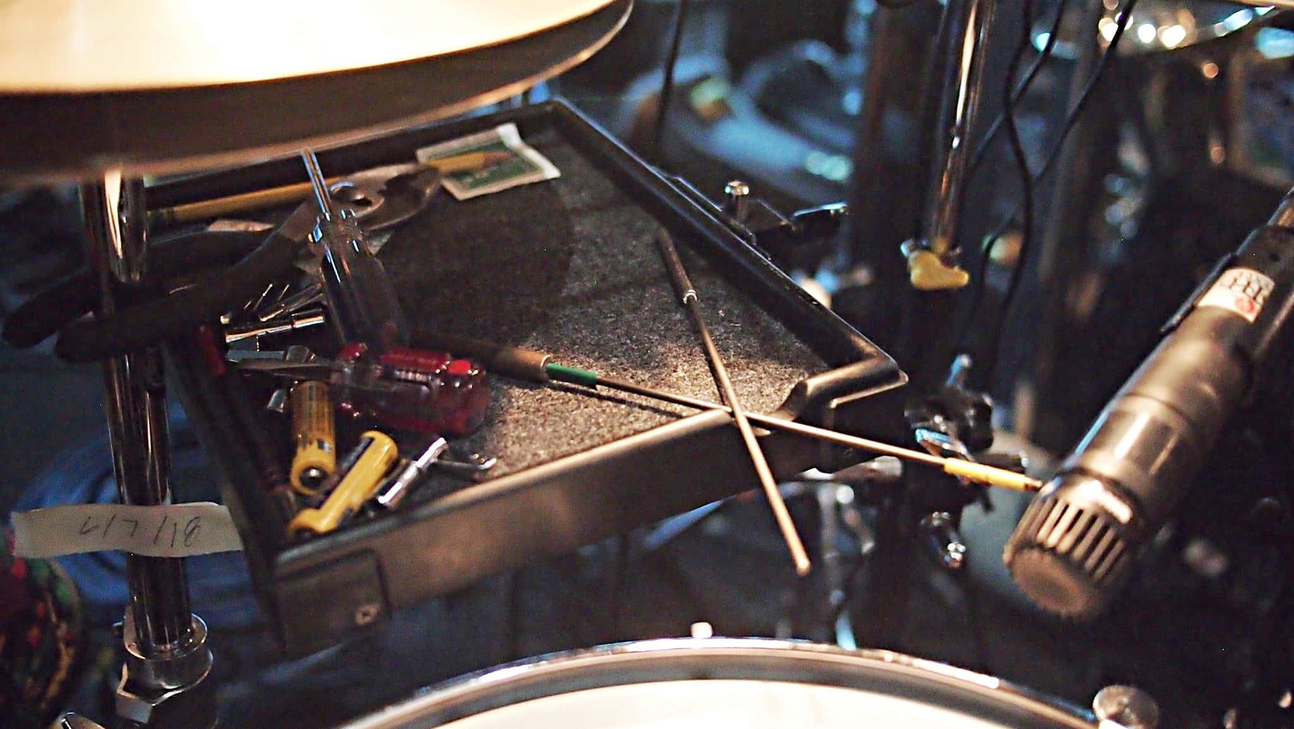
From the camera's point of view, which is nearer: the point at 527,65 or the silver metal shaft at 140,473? The point at 527,65
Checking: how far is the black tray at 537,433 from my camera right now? 79.2 centimeters
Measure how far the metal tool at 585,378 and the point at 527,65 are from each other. 19.3 centimeters
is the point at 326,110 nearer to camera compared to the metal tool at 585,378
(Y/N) Y
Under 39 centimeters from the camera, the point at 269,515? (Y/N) N
